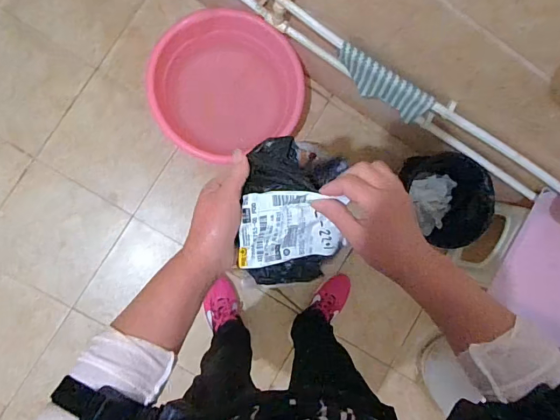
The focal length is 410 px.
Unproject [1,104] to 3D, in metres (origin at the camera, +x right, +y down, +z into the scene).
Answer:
(-0.737, -0.279, 1.127)

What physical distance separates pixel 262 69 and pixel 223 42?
123 mm

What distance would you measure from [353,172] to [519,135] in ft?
2.299

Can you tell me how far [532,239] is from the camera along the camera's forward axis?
0.995 meters

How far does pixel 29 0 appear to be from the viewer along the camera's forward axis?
1.132 meters

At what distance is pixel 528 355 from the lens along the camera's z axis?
0.324 metres

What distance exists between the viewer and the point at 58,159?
1134 mm

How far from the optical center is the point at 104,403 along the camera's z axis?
12.82 inches

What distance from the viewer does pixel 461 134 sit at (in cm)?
100.3

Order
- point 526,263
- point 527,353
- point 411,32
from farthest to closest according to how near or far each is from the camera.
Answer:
point 526,263, point 411,32, point 527,353

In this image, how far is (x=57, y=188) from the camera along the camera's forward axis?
1.125m

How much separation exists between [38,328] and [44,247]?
0.222 meters

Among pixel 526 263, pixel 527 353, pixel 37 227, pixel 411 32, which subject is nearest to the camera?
pixel 527 353

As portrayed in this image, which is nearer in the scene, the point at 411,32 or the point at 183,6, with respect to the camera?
the point at 411,32

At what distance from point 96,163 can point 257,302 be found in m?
0.588

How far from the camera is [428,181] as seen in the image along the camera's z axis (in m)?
1.087

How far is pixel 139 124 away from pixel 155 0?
0.340 metres

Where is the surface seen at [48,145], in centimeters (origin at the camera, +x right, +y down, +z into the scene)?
(-62.1, -17.2, 113.6)

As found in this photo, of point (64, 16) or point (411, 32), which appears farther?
point (64, 16)

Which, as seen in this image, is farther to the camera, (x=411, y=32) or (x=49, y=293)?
(x=49, y=293)

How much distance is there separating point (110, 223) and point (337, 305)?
673 mm

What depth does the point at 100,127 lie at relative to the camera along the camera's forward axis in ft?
3.728

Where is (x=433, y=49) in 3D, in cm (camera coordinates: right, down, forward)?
(30.1, -31.5, 79.7)
